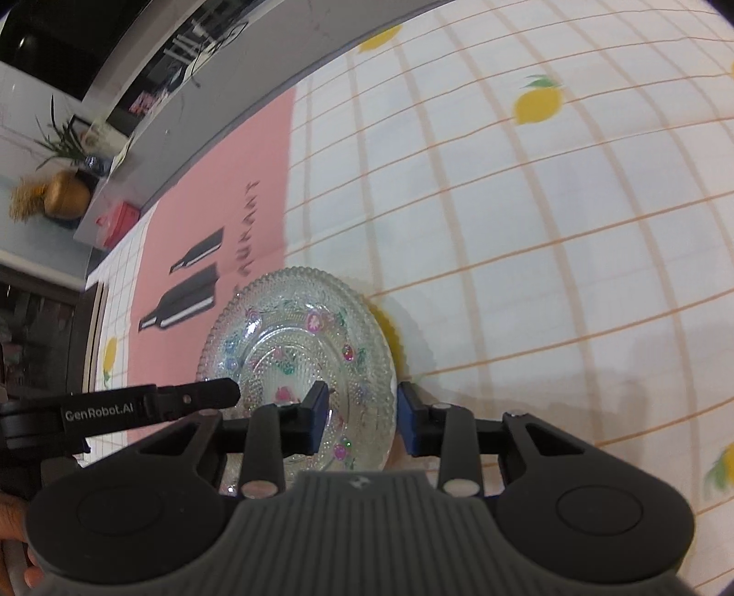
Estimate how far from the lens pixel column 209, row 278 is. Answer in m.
Approx. 0.285 m.

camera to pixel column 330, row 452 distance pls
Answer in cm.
Approx. 15.6 cm.

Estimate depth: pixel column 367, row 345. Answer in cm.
Approx. 15.9 cm.

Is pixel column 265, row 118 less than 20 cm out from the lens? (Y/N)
N.

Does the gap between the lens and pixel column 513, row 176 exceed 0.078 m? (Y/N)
Y.

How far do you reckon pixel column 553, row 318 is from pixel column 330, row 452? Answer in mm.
Approx. 122 mm.

